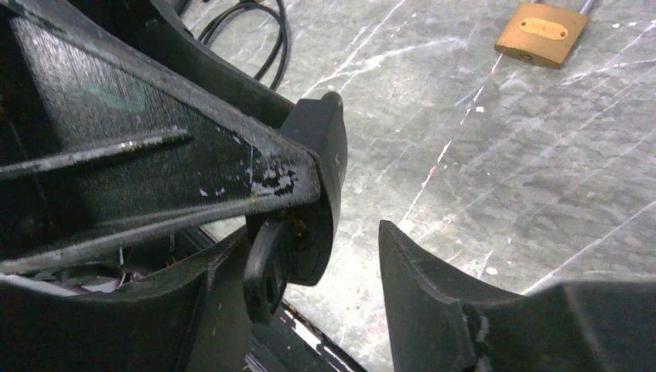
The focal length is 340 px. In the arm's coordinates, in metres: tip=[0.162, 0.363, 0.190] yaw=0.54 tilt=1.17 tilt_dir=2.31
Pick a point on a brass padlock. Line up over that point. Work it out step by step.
Brass padlock: at (545, 26)
Spot straight below the gripper: (321, 226)
Offset right in the picture ≈ 0.129 m
Offset up in the picture ≈ 0.180 m
Picture right, in the arm's axes = (cos(yaw), sin(yaw)) = (cos(0.54), sin(0.54)) = (0.858, 0.514)
Picture up, in the arm's axes = (-sin(yaw), cos(yaw)) = (-0.514, 0.858)
Move = offset right × picture right + offset up × picture up = 0.129 × (0.858, 0.514) + 0.180 × (-0.514, 0.858) = (0.018, 0.221) m
Goal = tip + move = (0.162, 0.363) + (0.018, 0.221) = (0.180, 0.584) m
Length of the move = √(0.018² + 0.221²) = 0.222 m
Already lined up (within 0.02 m)? 0.222 ≥ 0.02, so no
